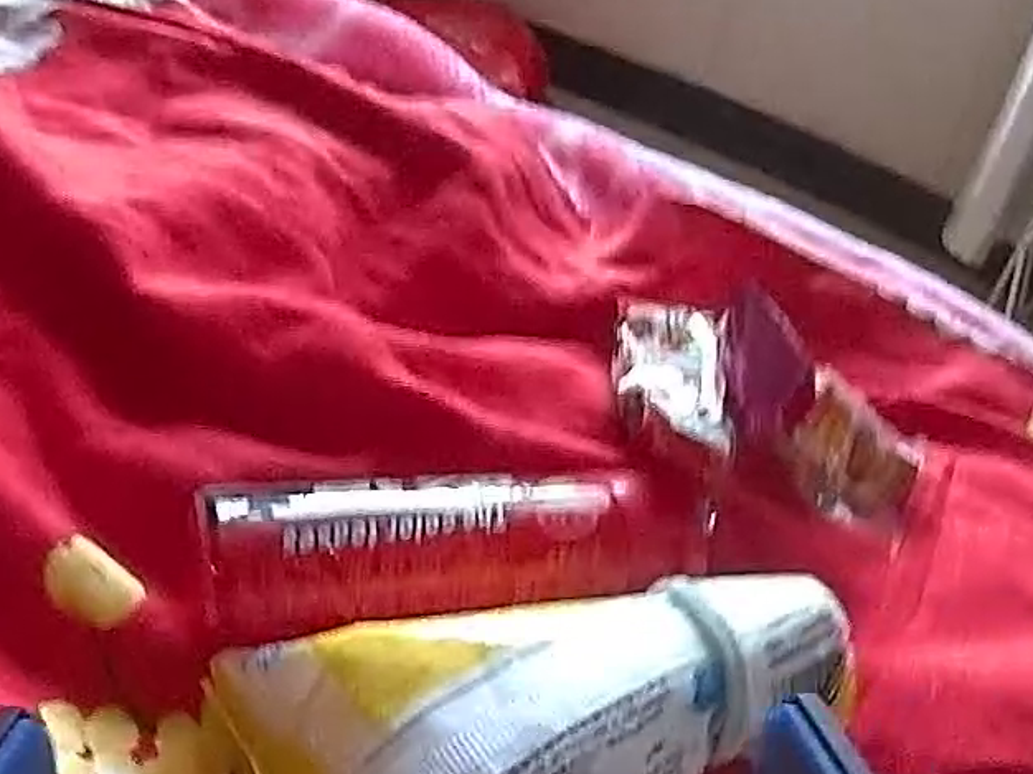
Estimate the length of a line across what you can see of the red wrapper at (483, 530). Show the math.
True size: about 8.0 cm
Endpoints: (208, 568), (650, 508)
Size in pixels = sqrt((650 - 208)^2 + (568 - 508)^2) = 446 px
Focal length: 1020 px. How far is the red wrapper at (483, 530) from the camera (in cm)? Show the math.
Depth = focal length * true size / size in pixels = 1020 * 8.0 / 446 = 18.3 cm
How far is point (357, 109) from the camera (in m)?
0.297
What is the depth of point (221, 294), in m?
0.224
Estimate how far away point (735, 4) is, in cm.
134.8
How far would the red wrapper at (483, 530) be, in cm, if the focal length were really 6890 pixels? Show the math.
Depth = focal length * true size / size in pixels = 6890 * 8.0 / 446 = 123.6 cm
